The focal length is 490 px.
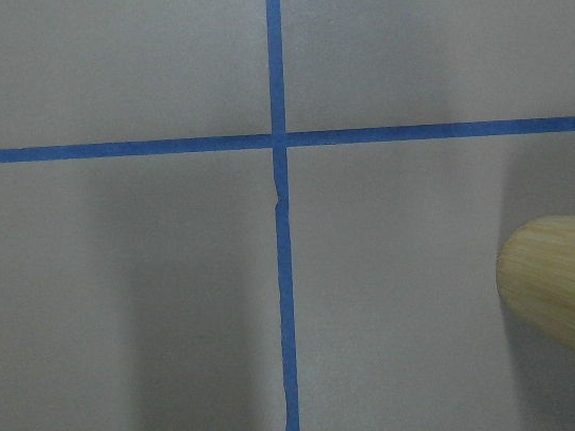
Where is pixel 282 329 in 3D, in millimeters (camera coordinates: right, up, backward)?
(-3, -82, -352)

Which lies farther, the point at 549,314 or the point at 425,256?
the point at 425,256

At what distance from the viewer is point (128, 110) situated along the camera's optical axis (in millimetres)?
352

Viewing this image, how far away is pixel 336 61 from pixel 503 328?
22.1cm

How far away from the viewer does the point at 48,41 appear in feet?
1.157

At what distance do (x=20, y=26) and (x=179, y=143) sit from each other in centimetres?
14.2

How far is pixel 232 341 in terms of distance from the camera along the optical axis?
0.355 meters

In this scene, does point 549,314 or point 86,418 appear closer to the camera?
point 549,314

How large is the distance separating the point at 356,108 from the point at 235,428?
0.809ft

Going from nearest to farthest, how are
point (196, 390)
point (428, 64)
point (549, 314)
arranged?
point (549, 314), point (428, 64), point (196, 390)

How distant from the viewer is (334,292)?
0.349 metres

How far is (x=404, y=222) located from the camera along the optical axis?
34.3cm

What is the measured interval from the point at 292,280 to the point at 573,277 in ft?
0.585

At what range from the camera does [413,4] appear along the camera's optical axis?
1.100 feet

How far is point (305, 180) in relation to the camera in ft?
1.136

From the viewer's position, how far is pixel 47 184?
14.10 inches

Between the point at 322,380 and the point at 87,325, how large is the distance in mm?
176

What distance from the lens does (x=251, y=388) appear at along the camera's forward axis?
35.6 cm

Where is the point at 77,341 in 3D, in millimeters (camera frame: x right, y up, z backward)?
(-153, -92, -362)

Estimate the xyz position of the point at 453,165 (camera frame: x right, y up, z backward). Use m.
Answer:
(0.116, 0.035, -0.339)

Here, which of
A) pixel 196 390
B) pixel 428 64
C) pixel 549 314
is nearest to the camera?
pixel 549 314

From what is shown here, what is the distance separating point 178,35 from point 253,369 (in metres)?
0.245
